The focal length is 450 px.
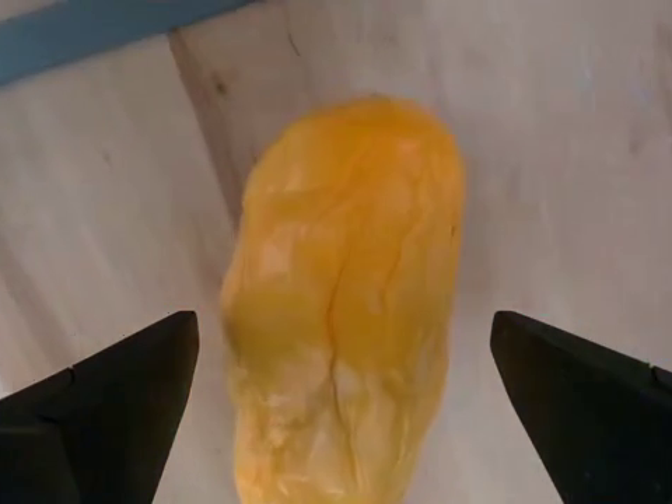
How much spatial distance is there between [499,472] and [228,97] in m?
0.149

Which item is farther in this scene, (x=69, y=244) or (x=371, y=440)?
(x=69, y=244)

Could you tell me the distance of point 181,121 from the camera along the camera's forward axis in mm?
131

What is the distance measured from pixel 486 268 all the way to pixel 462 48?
0.065 metres

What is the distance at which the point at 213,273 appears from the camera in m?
0.139

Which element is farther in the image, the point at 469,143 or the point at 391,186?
the point at 469,143

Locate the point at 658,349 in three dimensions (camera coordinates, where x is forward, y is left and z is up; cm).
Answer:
(14.9, -10.2, -3.1)

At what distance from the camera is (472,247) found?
14.1 cm

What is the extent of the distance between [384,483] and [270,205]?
0.065 metres

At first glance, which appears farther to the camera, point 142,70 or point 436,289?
point 142,70

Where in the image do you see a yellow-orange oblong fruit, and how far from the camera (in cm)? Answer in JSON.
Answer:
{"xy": [338, 303], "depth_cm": 8.9}

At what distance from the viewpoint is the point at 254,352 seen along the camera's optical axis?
0.094 m

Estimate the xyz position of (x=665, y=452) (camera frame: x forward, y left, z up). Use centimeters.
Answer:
(6.4, -4.5, -2.8)

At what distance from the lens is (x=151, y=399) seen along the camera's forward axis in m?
0.080

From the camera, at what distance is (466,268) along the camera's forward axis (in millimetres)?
142

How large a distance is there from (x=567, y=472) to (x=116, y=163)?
0.445ft

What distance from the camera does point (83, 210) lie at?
13.4cm

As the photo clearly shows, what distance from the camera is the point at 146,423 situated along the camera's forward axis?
79 mm
